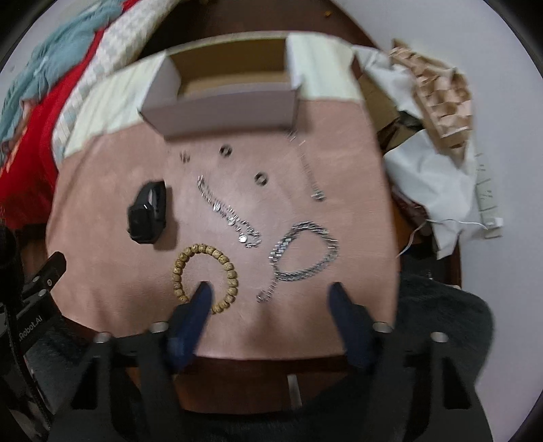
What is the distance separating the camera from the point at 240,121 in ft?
0.739

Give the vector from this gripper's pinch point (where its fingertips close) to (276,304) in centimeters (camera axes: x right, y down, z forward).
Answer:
(0.6, 4.1, 8.3)

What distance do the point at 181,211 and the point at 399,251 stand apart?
70.0cm

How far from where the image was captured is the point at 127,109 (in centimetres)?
25.6

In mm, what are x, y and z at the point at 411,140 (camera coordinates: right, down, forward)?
(462, -296, 522)

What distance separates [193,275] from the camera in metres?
0.219

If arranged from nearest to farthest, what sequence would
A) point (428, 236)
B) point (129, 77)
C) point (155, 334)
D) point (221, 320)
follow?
point (155, 334) < point (221, 320) < point (129, 77) < point (428, 236)

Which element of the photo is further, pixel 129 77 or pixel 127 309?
pixel 129 77

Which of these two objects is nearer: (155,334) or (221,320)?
(155,334)

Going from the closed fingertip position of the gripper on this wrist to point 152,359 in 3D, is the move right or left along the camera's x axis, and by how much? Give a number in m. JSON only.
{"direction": "left", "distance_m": 0.044}

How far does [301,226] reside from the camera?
8.76 inches

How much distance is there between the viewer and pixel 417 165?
1.738ft

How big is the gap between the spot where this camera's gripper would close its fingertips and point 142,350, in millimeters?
86

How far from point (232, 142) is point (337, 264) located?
189 mm

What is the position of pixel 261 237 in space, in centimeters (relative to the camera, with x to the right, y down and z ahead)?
(-0.8, 0.7, 22.3)

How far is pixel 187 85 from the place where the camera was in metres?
0.256

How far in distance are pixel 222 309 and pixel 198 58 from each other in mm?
341

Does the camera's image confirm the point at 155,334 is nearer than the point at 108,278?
Yes

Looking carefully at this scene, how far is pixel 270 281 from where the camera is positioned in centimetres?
21.6

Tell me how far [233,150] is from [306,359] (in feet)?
0.852

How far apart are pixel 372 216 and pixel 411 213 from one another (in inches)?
19.51

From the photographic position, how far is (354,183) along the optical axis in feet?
0.746

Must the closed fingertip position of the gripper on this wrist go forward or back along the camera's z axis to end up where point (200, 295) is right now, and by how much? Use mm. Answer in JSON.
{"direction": "back", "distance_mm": 28}

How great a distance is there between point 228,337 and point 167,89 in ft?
1.103

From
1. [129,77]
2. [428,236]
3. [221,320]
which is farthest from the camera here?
[428,236]

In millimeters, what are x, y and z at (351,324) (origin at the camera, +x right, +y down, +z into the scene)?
(36, 41, 81)

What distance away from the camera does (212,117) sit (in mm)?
213
